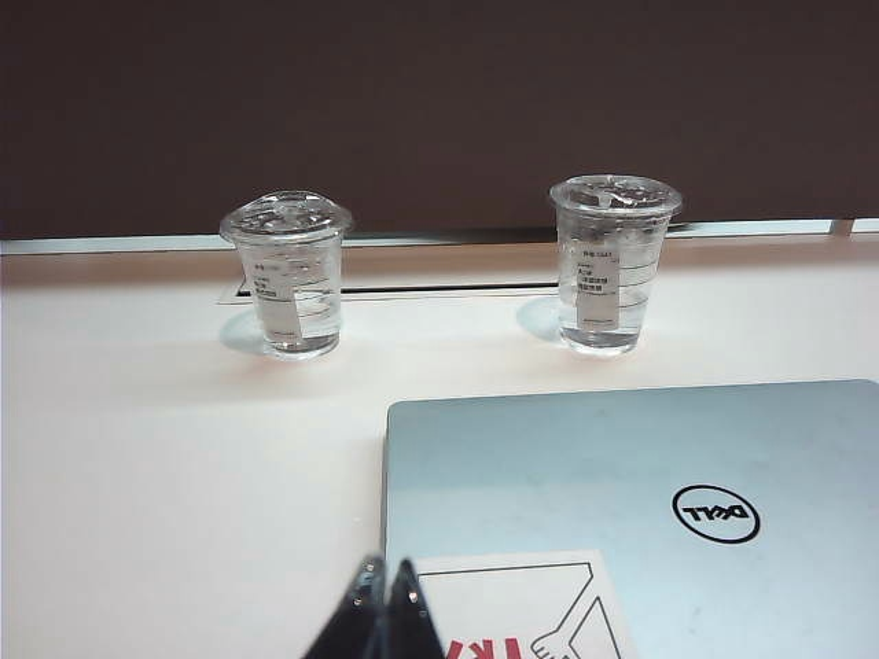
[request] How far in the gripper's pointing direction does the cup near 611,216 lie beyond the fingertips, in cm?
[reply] 36.1 centimeters along the approach axis.
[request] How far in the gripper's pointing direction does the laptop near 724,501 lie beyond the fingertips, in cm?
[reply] 17.5 centimeters along the approach axis.
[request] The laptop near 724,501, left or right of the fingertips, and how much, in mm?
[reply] Estimate: 147 millimeters right.
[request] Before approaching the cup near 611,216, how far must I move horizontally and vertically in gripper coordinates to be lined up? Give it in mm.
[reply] Go 119 millimeters right and 63 millimeters down.
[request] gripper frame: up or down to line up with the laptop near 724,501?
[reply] You'd move down.
